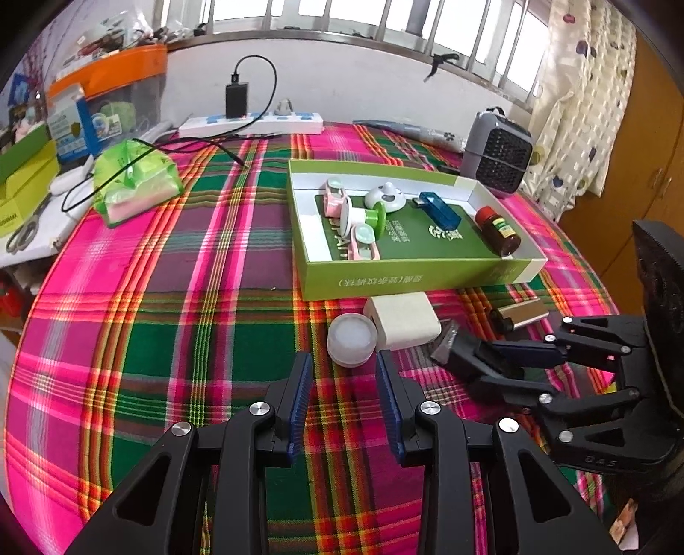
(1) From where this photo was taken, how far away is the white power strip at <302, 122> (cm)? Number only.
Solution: 37.3
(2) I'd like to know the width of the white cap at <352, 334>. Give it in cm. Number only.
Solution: 2.6
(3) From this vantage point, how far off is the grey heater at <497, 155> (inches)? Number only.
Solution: 11.8
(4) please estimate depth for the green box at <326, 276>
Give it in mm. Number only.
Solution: 153
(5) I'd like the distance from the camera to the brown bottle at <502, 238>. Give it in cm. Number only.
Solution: 23.0
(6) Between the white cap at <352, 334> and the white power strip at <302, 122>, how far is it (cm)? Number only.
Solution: 39.0
